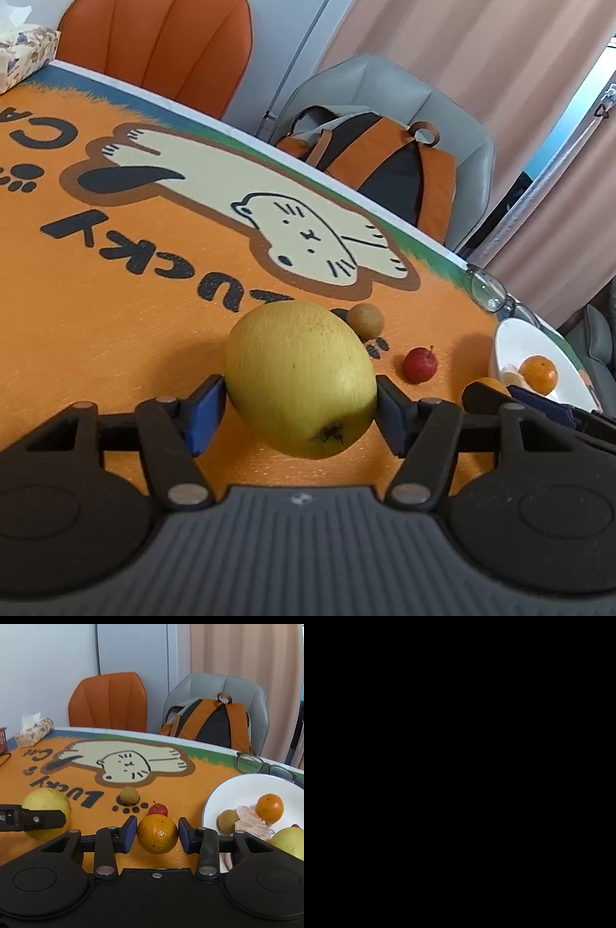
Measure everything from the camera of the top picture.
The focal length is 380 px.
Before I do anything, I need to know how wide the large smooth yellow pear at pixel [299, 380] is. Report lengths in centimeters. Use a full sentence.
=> Side to side, the width of the large smooth yellow pear at pixel [299, 380] is about 5.6 cm.
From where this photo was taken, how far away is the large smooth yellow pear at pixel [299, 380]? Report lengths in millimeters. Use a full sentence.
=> The large smooth yellow pear at pixel [299, 380] is at a depth of 122 mm.
